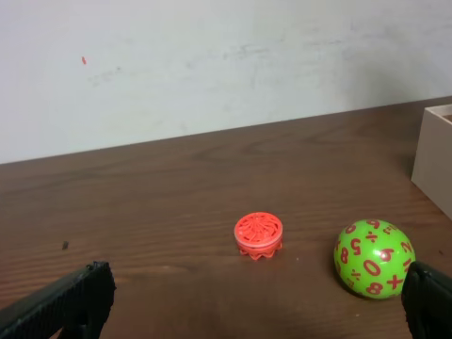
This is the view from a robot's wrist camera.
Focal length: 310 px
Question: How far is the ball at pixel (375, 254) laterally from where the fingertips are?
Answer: 9 cm to the right.

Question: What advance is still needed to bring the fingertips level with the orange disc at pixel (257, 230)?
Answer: 19 cm.

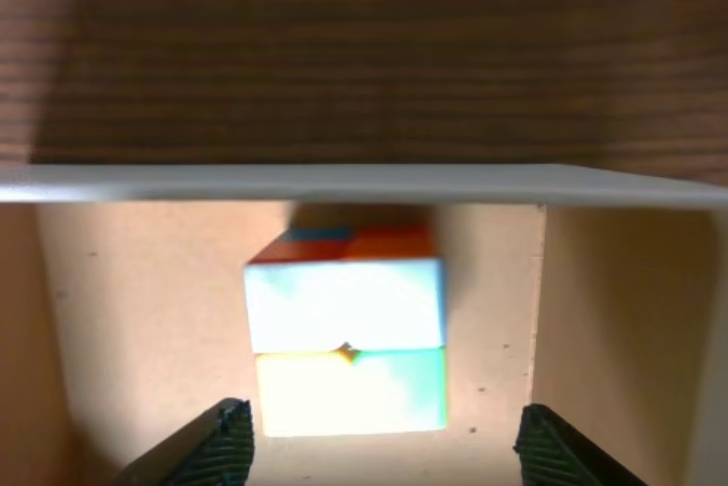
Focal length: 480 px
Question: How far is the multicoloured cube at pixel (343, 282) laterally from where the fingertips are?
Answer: 1 cm to the left.

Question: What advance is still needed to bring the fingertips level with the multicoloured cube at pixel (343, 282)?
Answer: 4 cm.

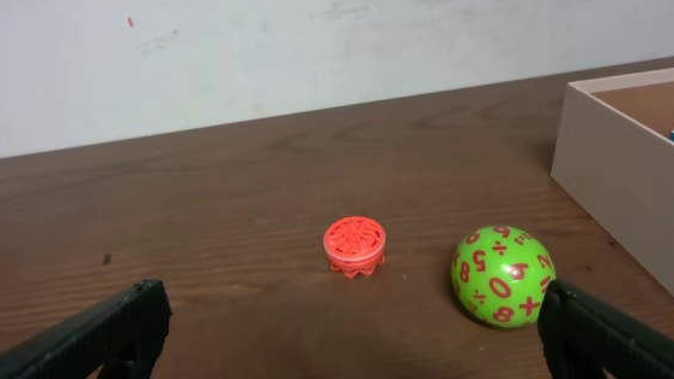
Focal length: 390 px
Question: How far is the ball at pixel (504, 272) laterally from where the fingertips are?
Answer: 9 cm to the right.

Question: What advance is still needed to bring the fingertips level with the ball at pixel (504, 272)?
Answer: 11 cm.

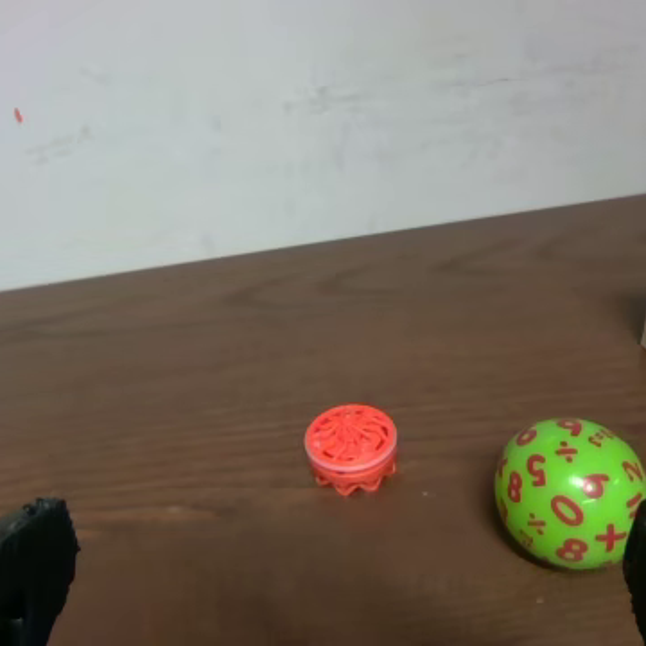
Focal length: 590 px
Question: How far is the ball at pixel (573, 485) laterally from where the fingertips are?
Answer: 9 cm to the right.

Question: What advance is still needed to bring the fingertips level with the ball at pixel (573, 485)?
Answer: 11 cm.

